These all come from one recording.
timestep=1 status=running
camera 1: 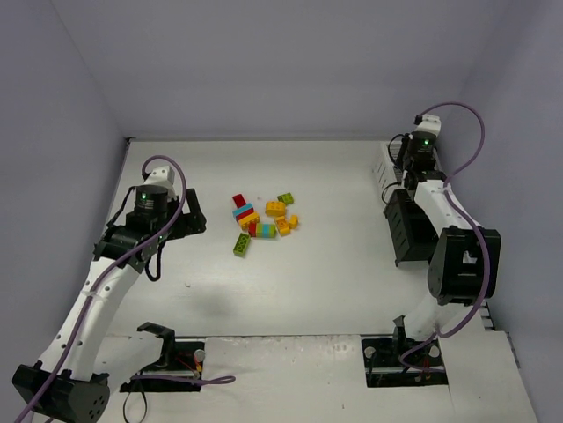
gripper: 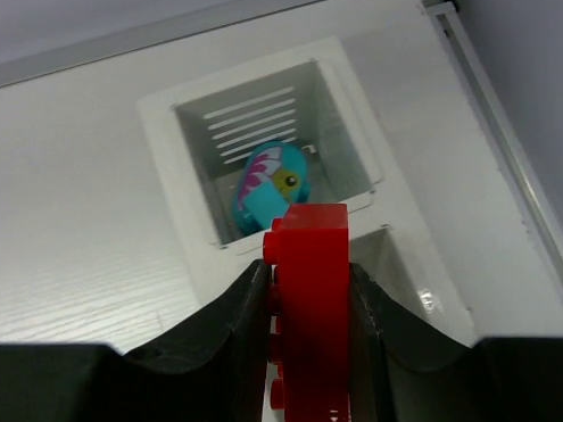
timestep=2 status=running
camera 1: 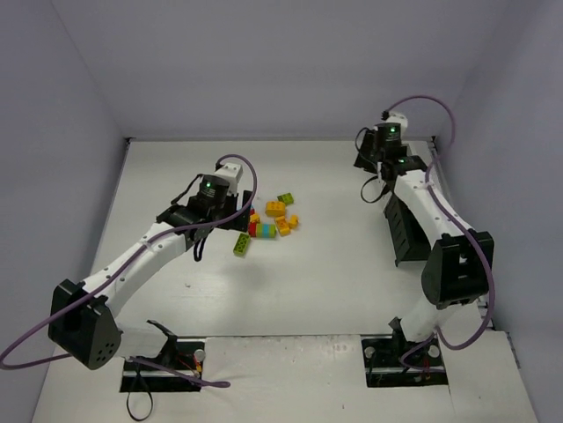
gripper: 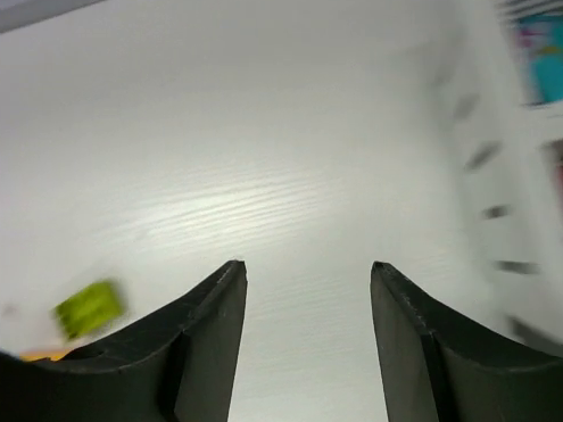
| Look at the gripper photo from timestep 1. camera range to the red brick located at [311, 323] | 125 mm |
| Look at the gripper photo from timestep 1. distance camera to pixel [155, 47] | 378 mm |
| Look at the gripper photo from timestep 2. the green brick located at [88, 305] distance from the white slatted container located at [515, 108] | 327 mm |
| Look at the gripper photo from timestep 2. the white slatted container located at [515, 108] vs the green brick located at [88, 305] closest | The white slatted container |
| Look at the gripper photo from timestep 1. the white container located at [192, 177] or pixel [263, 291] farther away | The white container located at [192, 177] |
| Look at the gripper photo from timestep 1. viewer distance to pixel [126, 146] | 355 mm |
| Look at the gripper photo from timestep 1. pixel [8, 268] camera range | 333 mm |
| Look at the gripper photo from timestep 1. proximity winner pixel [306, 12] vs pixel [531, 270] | Pixel [531, 270] |
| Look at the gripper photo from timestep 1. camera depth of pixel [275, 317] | 131 mm |
